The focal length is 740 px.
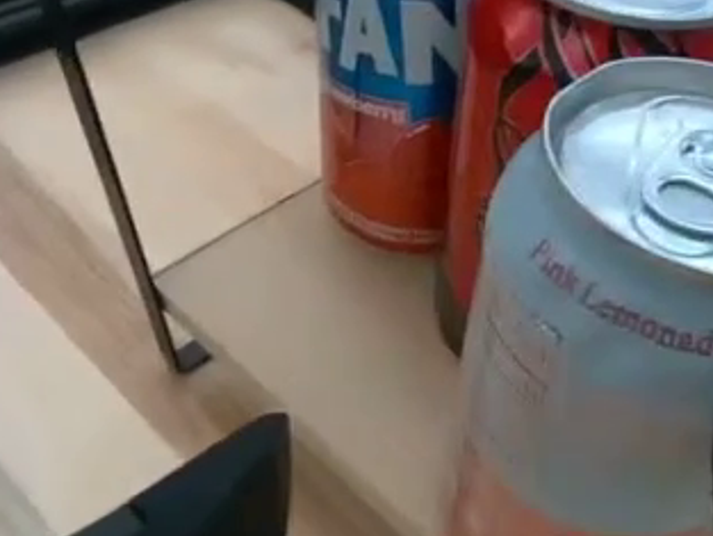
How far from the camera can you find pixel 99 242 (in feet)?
1.07

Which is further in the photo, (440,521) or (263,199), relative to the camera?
(263,199)

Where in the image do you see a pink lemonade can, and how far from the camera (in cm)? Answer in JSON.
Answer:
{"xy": [668, 345], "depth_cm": 9.6}

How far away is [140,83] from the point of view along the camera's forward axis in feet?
1.33

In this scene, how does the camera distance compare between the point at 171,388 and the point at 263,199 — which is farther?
the point at 263,199

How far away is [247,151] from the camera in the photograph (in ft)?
1.20

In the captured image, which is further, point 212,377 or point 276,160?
point 276,160

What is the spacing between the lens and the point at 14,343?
291 mm

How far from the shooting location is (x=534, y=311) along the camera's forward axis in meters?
0.11

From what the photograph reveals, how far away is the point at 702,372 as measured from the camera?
0.10 meters

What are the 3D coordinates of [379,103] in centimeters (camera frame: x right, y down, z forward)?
(0.7, -4.6, 21.5)

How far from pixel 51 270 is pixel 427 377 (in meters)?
0.17

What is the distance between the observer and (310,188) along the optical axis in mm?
282

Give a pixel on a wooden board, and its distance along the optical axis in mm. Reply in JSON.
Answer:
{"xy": [290, 334], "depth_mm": 238}

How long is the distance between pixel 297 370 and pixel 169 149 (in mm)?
176

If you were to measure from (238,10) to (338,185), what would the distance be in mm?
248

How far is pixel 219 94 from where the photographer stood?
397 mm

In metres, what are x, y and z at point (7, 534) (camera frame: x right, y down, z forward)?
(-0.110, 0.085, 0.241)

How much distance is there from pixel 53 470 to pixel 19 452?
1.4 cm
